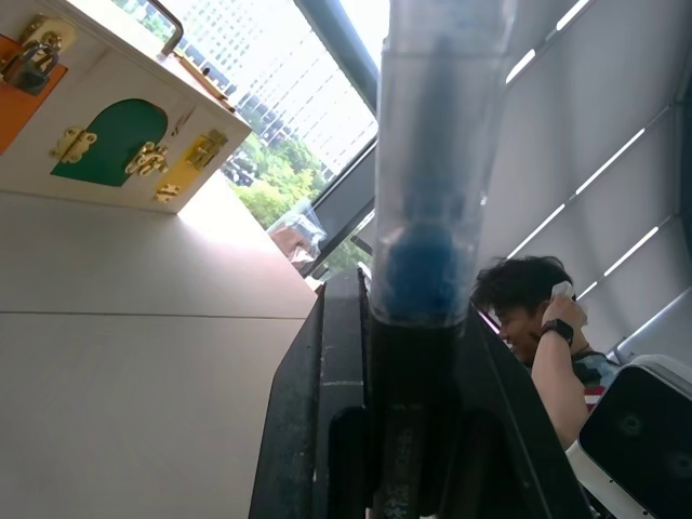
what depth is the spot at pixel [193, 304] at Answer: 14.1 inches.
In this picture, how far from the camera is the spot at pixel [78, 116]? Answer: 10.5 inches.
How far are the spot at pixel [78, 116] and the spot at pixel [193, 304] from each other? Answer: 6.4 inches.
Range to the spot at pixel [169, 101]? Answer: 12.4 inches.
